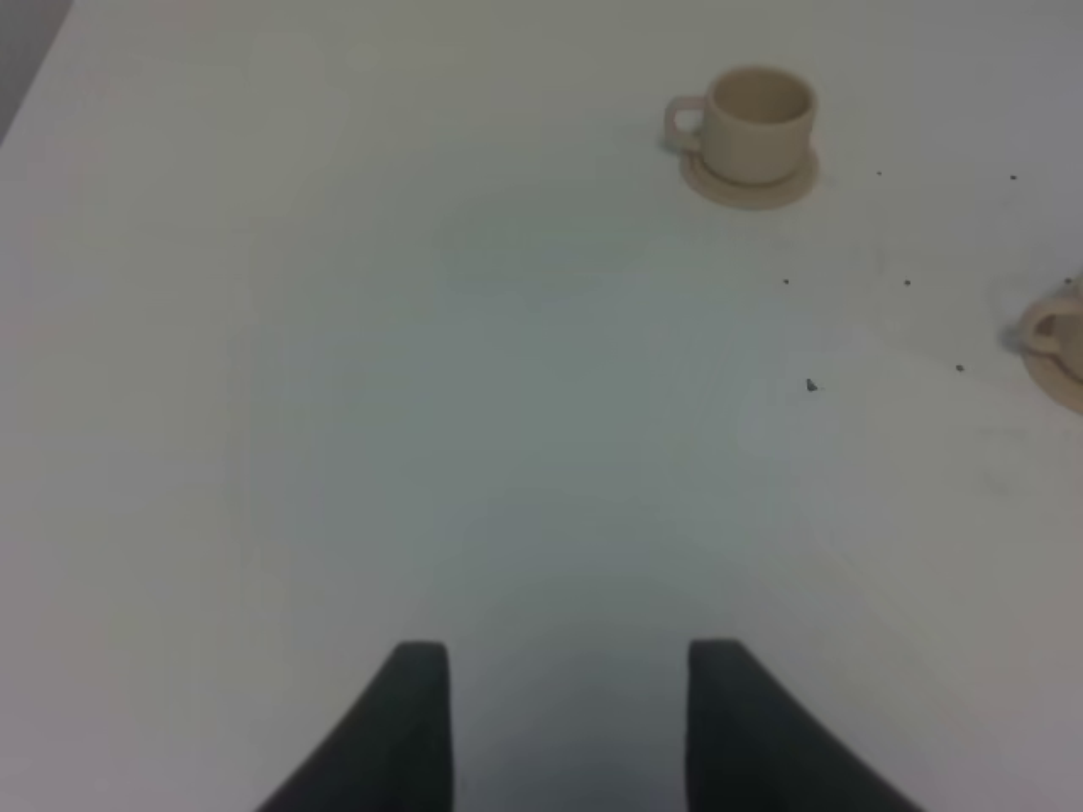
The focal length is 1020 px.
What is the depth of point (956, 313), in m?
0.489
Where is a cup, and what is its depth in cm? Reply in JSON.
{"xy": [757, 110], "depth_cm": 54.8}
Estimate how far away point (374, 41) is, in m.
0.628
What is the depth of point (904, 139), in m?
0.571
